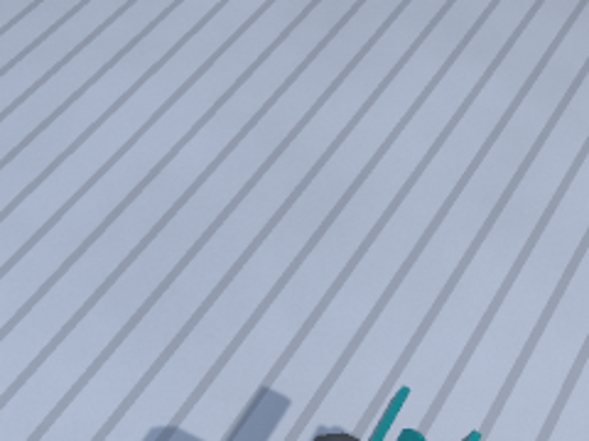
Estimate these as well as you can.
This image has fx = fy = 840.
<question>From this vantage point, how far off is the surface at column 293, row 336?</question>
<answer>about 17.9 centimeters</answer>
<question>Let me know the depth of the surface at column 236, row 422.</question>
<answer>about 16.7 centimeters</answer>
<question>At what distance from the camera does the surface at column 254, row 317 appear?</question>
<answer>about 18.0 centimeters</answer>
